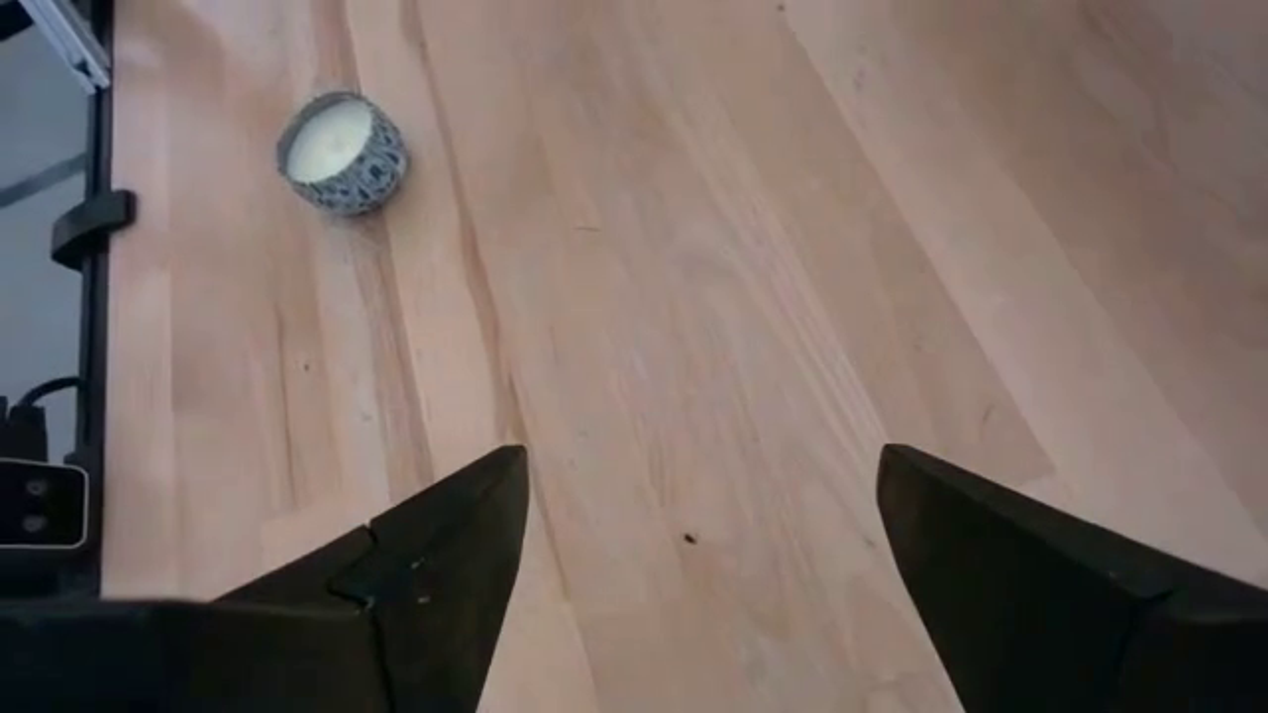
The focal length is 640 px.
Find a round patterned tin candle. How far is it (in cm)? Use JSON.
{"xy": [341, 147], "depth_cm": 32.7}
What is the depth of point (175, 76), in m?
0.438
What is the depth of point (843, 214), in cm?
28.4
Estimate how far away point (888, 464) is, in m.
0.104
